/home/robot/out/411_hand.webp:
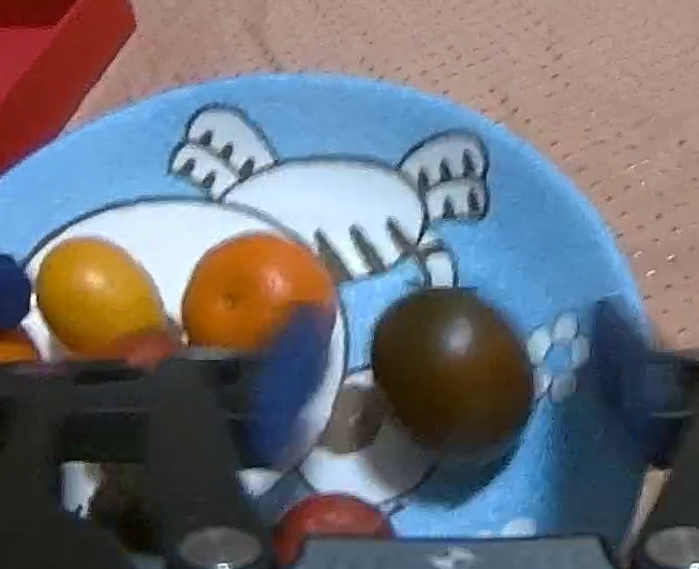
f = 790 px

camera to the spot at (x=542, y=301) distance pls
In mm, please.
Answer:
~192 mm.
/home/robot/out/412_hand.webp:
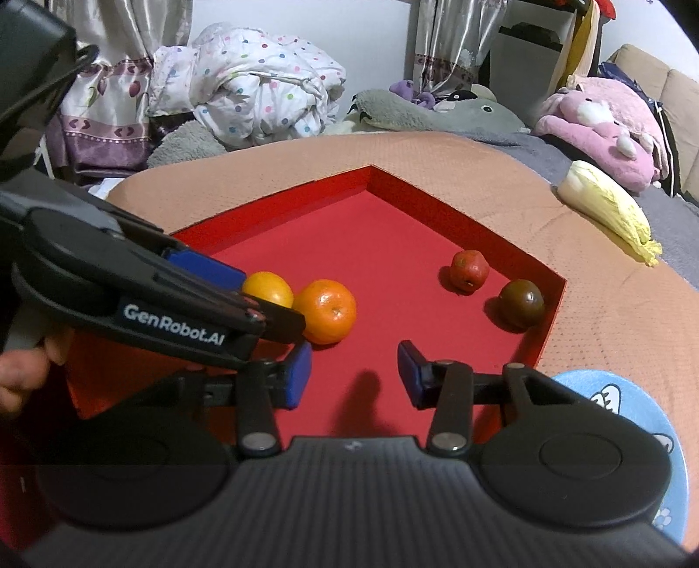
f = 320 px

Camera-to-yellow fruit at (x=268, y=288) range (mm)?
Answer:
~191 mm.
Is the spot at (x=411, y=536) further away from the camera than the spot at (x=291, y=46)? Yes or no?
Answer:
No.
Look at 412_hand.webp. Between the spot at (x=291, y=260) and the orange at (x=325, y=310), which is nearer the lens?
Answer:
The orange at (x=325, y=310).
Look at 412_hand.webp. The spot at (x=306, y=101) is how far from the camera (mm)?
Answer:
~789 mm.
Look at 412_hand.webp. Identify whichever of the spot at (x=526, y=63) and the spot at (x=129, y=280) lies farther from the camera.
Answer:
The spot at (x=526, y=63).
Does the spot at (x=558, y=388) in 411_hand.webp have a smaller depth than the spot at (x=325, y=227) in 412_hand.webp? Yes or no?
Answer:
Yes.
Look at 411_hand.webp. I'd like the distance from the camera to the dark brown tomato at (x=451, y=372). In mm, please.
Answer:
~142 mm.
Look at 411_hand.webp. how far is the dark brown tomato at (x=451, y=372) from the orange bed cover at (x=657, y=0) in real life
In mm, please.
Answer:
~202 mm.
